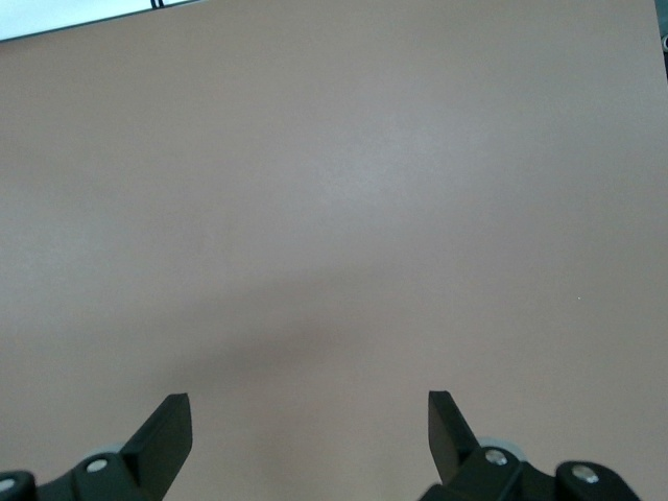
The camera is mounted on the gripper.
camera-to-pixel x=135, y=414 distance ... 675 mm
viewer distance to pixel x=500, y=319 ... 665 mm
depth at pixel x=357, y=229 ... 658 mm
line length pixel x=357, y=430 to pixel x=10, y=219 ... 671 mm
